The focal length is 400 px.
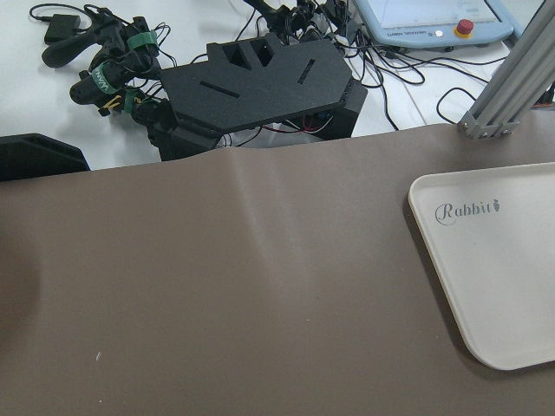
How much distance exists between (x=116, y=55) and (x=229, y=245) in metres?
0.346

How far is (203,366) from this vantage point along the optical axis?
35.6 centimetres

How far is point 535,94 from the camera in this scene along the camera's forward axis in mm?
478

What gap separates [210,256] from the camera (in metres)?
0.410

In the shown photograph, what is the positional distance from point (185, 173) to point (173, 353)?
19.4 centimetres

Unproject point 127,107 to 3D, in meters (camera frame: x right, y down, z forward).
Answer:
(-0.224, -0.154, 0.601)

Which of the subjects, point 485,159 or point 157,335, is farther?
point 485,159

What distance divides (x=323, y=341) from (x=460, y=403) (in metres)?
0.133

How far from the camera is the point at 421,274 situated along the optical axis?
1.392 feet

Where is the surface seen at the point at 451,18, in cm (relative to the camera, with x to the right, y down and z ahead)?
(34.8, -38.5, 80.6)

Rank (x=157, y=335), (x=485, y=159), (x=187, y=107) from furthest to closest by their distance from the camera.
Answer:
(x=485, y=159), (x=187, y=107), (x=157, y=335)

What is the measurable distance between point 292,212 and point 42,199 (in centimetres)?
26.4

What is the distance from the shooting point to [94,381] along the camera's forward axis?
1.117ft

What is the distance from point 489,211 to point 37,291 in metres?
0.487

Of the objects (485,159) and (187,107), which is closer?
(187,107)

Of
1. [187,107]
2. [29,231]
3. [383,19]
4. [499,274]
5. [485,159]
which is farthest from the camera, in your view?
[383,19]

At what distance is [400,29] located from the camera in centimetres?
77.2

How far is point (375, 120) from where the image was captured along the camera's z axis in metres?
0.687

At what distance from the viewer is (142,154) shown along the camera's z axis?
0.591m

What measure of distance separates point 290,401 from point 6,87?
62.6 centimetres

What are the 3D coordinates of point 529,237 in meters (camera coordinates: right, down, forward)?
(0.288, 0.031, 0.461)

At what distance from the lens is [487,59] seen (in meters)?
0.802
